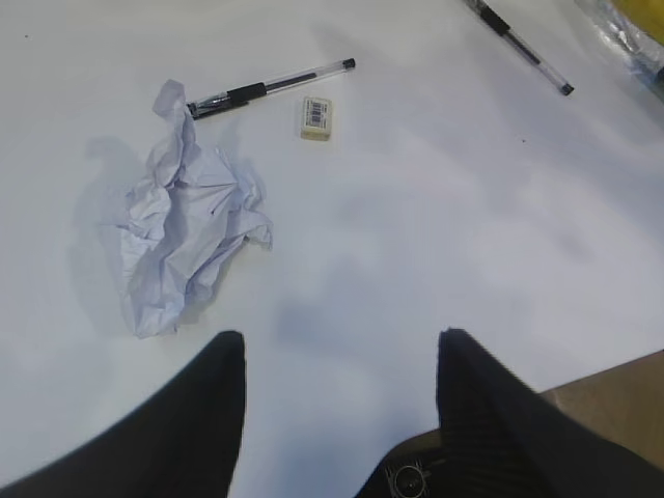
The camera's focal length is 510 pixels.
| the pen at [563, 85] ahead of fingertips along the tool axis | 383 millimetres |
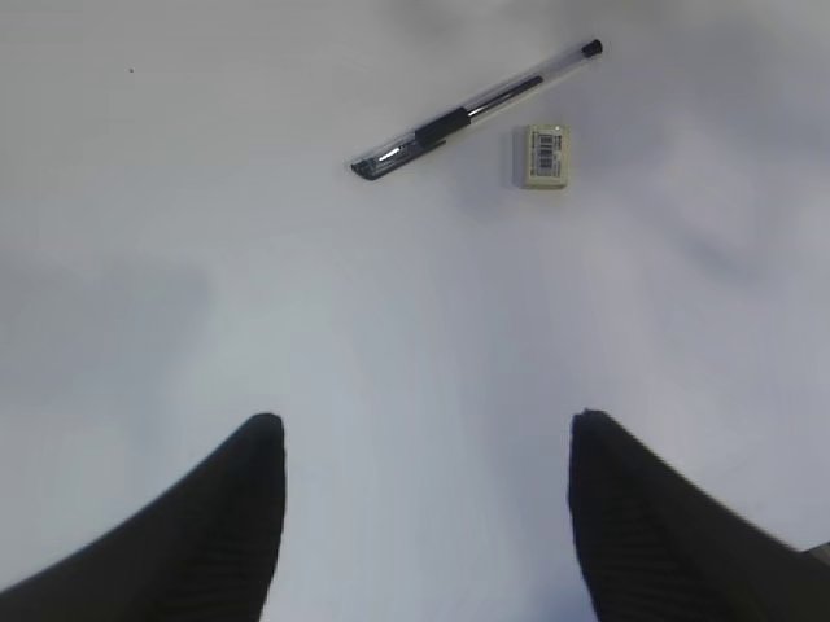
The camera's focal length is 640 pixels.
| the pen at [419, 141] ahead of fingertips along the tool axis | 244 millimetres |
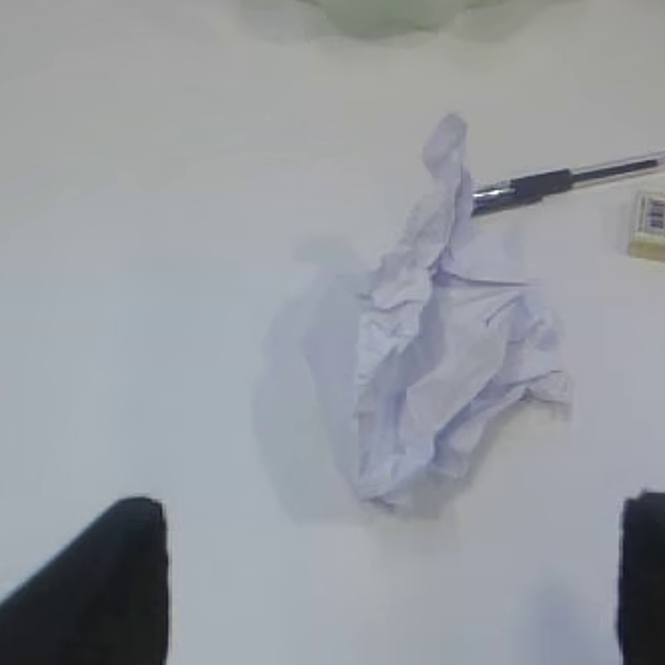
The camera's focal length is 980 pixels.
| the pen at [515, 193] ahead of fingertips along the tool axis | 360 millimetres |
